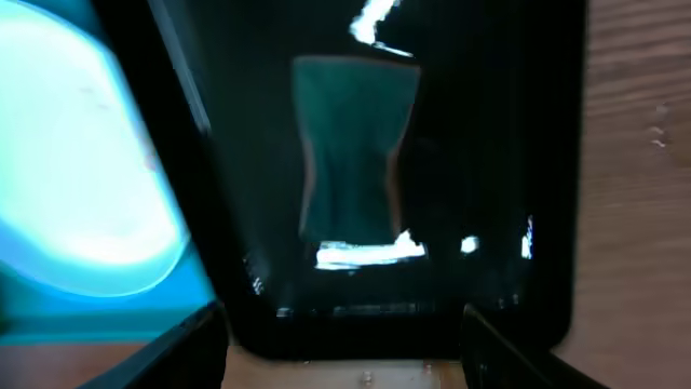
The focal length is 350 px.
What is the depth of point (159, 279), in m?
0.235
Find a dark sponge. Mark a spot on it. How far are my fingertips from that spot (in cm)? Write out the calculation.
Where the fingertips would meet: at (341, 321), depth ≈ 9.5 cm
Dark sponge: at (351, 162), depth ≈ 18.4 cm
Ahead = object depth - fingertip depth = 18.4 - 9.5 = 8.9 cm
Right of the fingertips ≈ 0.5 cm
Down from the fingertips ≈ -5.1 cm
Total distance = √(ahead² + right² + down²) = √(8.9² + 0.5² + (-5.1)²) = 10.3 cm
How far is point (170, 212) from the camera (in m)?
0.217
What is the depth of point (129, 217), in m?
0.226
